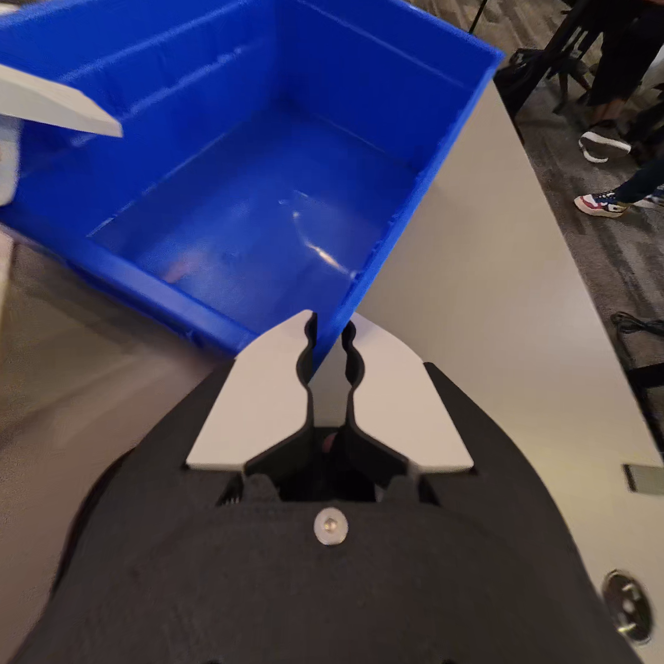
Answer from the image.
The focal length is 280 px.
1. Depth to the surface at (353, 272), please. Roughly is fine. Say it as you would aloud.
twenty-three centimetres
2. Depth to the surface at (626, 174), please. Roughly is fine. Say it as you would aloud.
one hundred ninety-one centimetres
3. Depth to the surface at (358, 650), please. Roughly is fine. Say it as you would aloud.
four centimetres
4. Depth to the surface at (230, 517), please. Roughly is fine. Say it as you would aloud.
five centimetres
